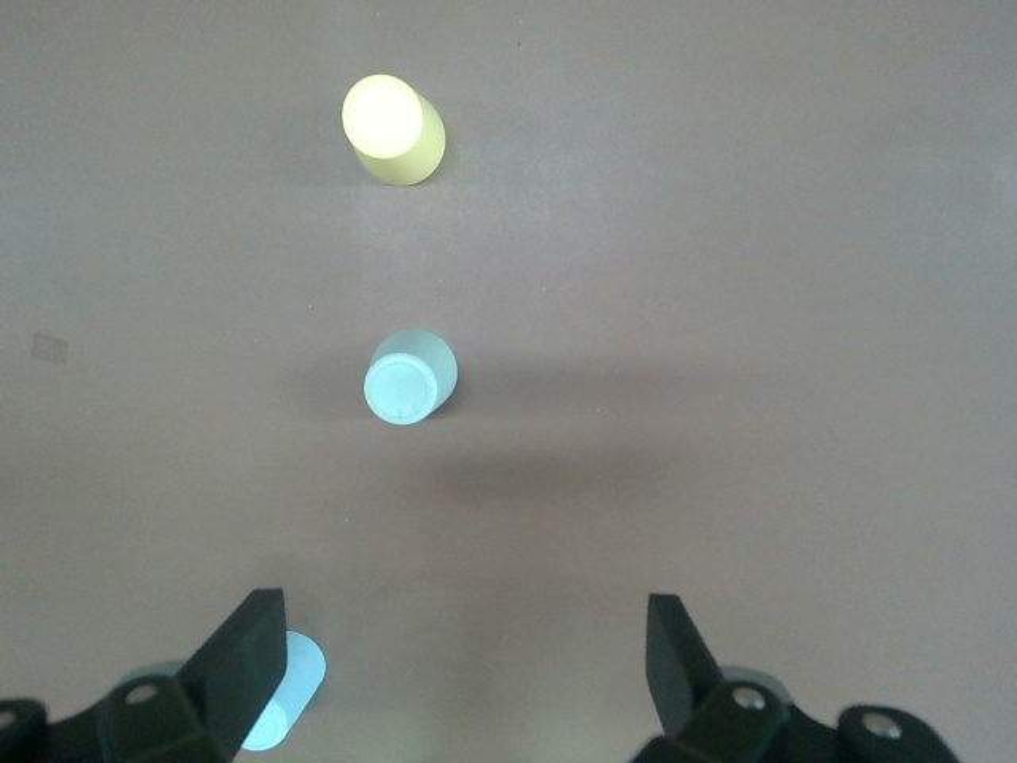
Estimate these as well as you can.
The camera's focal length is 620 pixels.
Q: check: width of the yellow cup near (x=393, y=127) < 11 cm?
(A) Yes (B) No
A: A
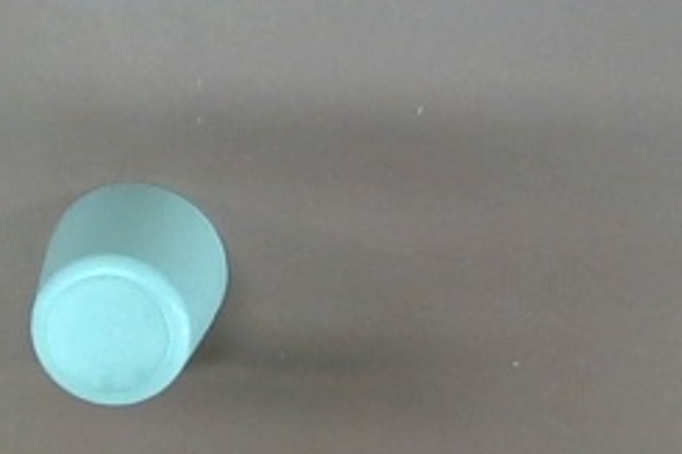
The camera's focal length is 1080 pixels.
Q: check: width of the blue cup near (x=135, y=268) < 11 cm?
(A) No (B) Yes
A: B
